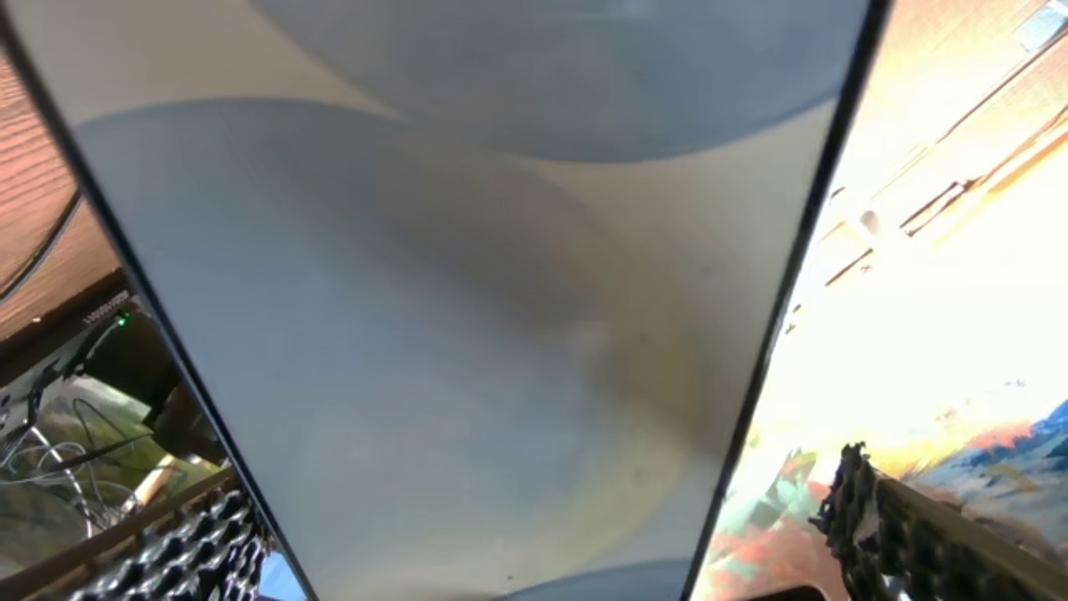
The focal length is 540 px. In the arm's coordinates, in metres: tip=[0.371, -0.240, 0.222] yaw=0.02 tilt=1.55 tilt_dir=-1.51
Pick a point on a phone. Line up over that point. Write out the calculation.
Phone: at (458, 206)
Spot straight below the gripper: (530, 493)
Error right in the picture ~ 0.040 m (measured in the arm's xy plane; from this camera angle, the point appears left of the landing spot)
Error up in the picture ~ 0.017 m
Picture right, in the arm's axes = (cos(yaw), sin(yaw)) = (cos(0.02), sin(0.02)) = (1.000, 0.020)
Picture up, in the arm's axes = (-sin(yaw), cos(yaw)) = (-0.020, 1.000)
Move = error right * picture right + error up * picture up = 0.040 * (1.000, 0.020) + 0.017 * (-0.020, 1.000) = (0.040, 0.018) m
Goal = tip + move = (0.371, -0.240) + (0.040, 0.018) = (0.411, -0.222) m
Distance to move = sqrt(0.040**2 + 0.018**2) = 0.044 m
Lined up to begin with (within 0.02 m)? 0.044 >= 0.02, so no
